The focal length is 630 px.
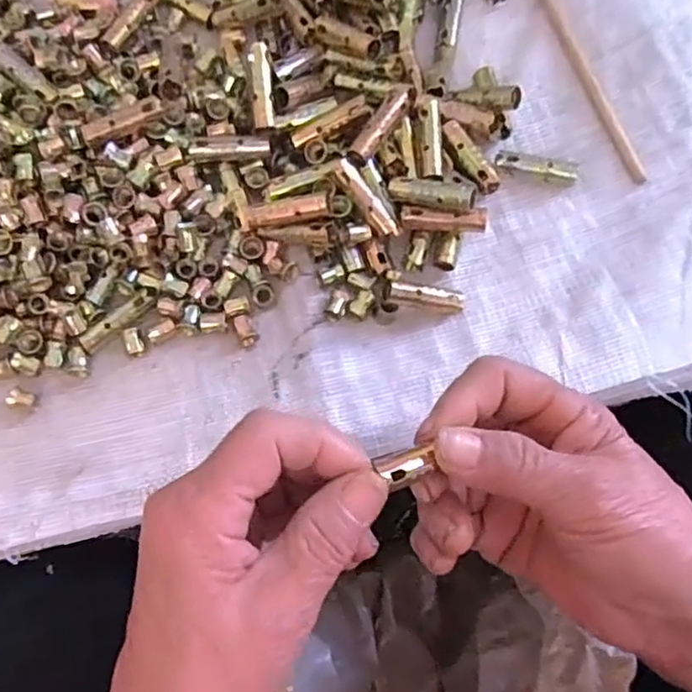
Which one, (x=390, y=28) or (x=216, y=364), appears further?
(x=390, y=28)

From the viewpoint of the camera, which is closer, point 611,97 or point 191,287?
point 191,287

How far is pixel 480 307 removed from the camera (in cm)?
32.1

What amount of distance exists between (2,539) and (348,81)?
0.929 ft

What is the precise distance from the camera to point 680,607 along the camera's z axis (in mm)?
228

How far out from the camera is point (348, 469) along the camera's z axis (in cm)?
21.4

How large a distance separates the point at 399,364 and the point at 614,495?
11.6cm

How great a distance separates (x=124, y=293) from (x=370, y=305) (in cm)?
12.3

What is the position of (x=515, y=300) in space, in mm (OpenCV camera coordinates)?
(83, -22, 324)

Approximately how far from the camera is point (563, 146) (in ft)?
1.140

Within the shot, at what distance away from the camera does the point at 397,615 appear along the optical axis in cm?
51.4

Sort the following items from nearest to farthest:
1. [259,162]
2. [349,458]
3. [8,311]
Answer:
1. [349,458]
2. [8,311]
3. [259,162]

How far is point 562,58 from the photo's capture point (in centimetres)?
36.6

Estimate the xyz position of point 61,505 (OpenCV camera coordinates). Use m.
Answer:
(-0.131, 0.074, 0.278)

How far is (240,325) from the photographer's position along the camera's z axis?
30.4 centimetres

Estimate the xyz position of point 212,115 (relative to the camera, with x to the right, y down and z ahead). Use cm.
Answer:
(-6.8, -11.7, 32.0)

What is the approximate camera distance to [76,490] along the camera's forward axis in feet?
0.922

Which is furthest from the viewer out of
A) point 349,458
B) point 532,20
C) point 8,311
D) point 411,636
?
point 411,636

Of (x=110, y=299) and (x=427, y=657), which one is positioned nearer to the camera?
(x=110, y=299)

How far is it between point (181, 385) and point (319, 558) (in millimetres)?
133

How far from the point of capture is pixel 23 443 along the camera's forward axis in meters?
0.290

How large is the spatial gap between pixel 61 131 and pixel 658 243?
0.300m

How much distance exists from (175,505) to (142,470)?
0.095m
